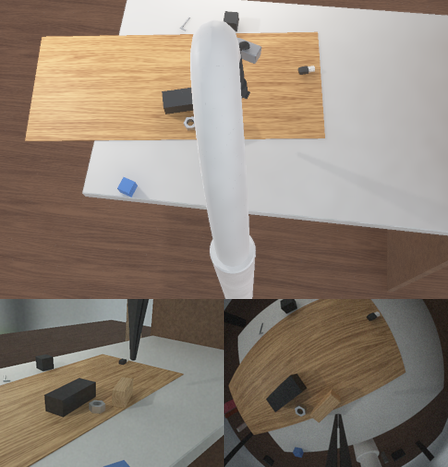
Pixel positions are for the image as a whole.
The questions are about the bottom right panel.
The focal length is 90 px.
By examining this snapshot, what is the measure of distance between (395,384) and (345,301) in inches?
9.68

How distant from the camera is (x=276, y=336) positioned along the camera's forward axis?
0.546ft

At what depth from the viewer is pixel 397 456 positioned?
118.8cm

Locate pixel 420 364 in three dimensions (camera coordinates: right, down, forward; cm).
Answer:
(27.0, -5.8, 18.4)

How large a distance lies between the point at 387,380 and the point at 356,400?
0.302 ft

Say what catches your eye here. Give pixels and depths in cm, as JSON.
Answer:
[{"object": "block", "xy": [325, 406], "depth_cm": 16.4}, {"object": "nut", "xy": [299, 412], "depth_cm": 20.0}, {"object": "plug", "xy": [373, 316], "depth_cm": 14.9}, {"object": "hex key", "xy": [261, 329], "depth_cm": 15.7}]

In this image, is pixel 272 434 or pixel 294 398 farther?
pixel 272 434

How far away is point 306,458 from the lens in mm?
1330

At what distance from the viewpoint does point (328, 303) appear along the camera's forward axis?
152 millimetres

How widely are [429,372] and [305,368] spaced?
1.349 ft

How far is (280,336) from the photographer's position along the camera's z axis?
0.549 ft

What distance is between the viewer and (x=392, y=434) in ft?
3.95

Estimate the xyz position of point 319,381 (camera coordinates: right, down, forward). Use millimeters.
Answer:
(-36, -3, 191)

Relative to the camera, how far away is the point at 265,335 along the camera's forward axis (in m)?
0.16

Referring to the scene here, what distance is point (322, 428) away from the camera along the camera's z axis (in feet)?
0.72

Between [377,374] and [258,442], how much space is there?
2.90 meters

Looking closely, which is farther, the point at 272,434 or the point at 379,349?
the point at 272,434

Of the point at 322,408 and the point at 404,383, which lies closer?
the point at 322,408
